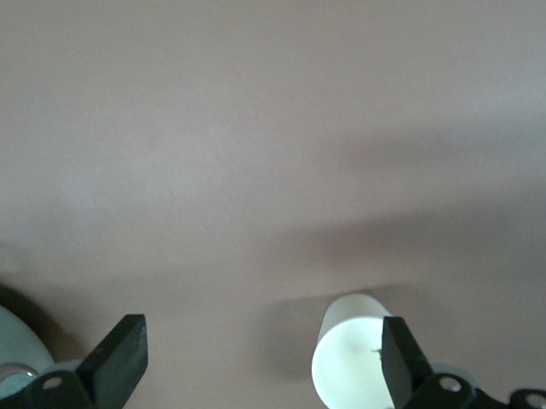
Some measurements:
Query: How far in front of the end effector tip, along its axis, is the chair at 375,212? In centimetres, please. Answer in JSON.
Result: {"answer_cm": null}
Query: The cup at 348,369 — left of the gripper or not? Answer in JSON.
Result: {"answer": false}
